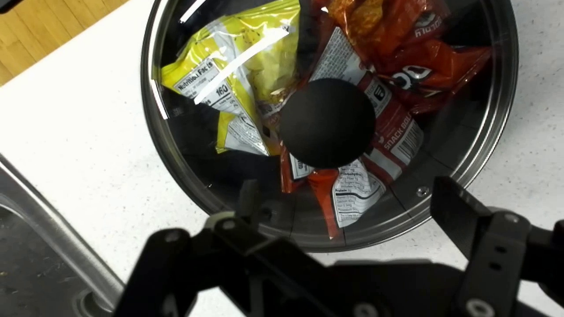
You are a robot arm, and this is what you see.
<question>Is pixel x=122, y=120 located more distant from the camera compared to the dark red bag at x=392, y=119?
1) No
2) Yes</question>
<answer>2</answer>
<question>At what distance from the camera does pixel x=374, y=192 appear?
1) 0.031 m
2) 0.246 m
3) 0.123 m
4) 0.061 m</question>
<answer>2</answer>
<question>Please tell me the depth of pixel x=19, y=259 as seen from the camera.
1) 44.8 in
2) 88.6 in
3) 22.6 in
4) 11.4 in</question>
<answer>3</answer>
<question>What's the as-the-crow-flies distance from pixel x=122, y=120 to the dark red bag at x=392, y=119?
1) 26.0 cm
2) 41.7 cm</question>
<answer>1</answer>
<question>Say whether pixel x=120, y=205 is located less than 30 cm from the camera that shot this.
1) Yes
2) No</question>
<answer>2</answer>
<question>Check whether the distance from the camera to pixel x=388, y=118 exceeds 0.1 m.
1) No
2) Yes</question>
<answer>2</answer>
